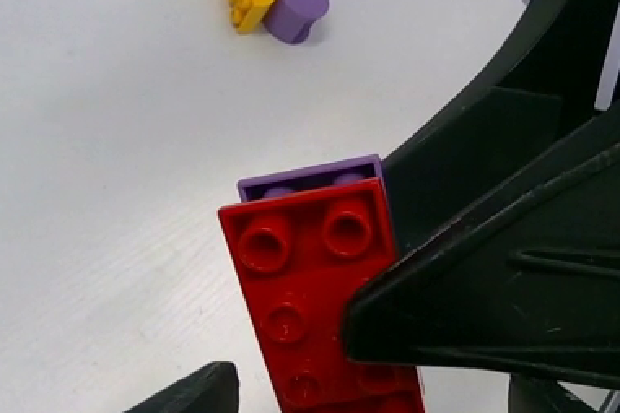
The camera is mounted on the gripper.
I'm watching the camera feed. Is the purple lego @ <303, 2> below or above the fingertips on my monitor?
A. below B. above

B

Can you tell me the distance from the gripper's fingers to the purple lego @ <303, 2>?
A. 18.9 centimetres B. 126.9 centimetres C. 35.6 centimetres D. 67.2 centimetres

C

